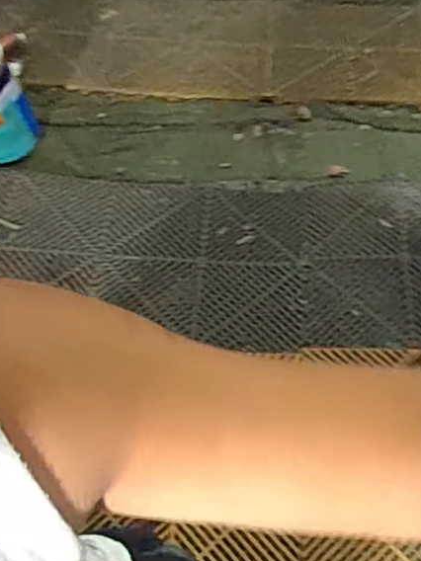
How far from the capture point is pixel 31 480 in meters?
0.21

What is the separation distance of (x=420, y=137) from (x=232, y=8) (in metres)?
0.62

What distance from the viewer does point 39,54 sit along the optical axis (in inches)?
61.62

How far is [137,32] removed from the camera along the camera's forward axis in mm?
1676

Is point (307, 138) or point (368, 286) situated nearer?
point (368, 286)

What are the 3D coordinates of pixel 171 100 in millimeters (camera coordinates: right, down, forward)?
(-85, -409, 1466)

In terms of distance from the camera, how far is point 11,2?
1601 mm

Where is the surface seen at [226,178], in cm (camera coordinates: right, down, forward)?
(3.8, -21.7, 134.7)

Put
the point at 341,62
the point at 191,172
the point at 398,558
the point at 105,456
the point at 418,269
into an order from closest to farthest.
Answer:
the point at 105,456 → the point at 398,558 → the point at 418,269 → the point at 191,172 → the point at 341,62

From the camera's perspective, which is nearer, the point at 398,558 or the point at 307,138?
the point at 398,558

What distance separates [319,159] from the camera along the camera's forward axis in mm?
1393

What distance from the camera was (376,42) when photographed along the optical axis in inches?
63.00

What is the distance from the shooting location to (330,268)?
1.21m

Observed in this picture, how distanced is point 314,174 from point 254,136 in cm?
18.4

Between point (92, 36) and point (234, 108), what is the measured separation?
46.9 cm

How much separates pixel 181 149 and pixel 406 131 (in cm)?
53.1

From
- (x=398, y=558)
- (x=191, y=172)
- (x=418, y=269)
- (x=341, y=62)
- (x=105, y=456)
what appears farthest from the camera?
(x=341, y=62)

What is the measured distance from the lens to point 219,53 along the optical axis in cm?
163.3

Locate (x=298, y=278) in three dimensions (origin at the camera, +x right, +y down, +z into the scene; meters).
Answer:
(0.177, -0.004, 1.217)

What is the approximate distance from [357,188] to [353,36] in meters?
0.50

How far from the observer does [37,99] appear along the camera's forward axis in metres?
1.48

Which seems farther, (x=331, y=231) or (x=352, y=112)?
(x=352, y=112)

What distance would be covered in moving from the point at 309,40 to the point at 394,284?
0.77m
